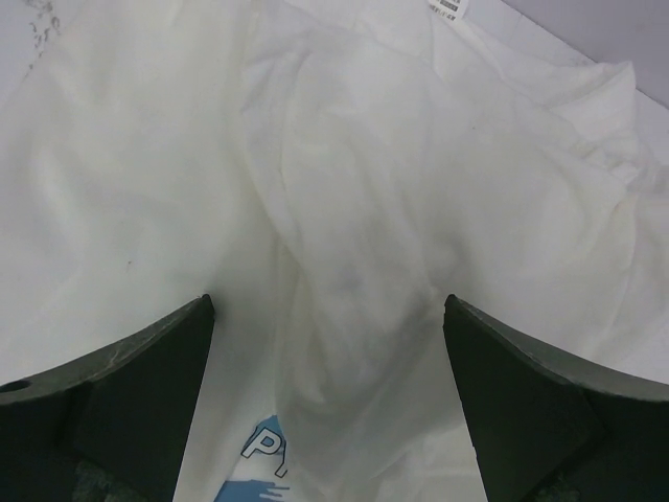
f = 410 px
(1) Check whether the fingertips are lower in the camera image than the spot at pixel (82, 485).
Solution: No.
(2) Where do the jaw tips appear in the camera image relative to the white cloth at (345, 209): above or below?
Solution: Below.
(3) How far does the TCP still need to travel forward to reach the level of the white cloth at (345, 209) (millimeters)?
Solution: 33 mm.
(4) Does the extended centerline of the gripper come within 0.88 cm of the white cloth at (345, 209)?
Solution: No.
